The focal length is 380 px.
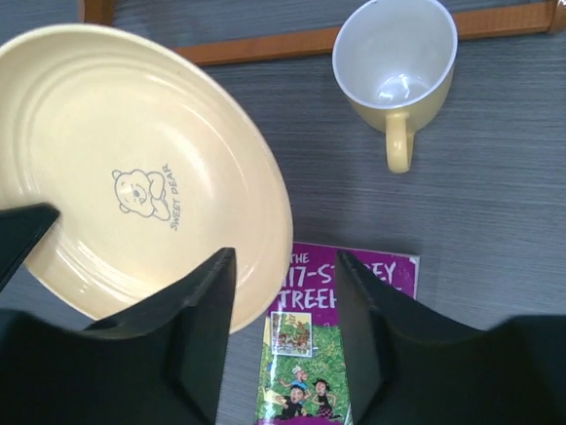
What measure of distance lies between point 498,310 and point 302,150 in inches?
8.65

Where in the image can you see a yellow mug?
[396, 62]

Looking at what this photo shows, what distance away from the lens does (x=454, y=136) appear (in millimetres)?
323

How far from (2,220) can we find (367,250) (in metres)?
0.273

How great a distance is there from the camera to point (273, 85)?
39.0cm

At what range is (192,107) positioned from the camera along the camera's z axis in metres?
0.197

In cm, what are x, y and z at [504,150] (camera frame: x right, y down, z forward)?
(18.2, -5.1, 30.8)

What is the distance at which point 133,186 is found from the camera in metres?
0.236

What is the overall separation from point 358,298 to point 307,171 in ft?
0.906

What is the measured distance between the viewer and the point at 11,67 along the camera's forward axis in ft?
0.636

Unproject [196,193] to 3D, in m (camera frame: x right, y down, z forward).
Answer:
(-0.051, -0.011, 0.226)

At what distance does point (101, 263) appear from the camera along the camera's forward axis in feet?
0.888

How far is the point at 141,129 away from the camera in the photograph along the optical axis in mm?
216

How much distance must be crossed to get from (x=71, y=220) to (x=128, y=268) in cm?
5.0

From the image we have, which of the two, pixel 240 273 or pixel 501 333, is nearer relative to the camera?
pixel 501 333

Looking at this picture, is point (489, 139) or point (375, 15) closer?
point (375, 15)

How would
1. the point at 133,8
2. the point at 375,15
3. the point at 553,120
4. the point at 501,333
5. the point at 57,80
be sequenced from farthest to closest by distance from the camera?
the point at 133,8 → the point at 553,120 → the point at 375,15 → the point at 57,80 → the point at 501,333

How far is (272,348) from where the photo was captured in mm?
344
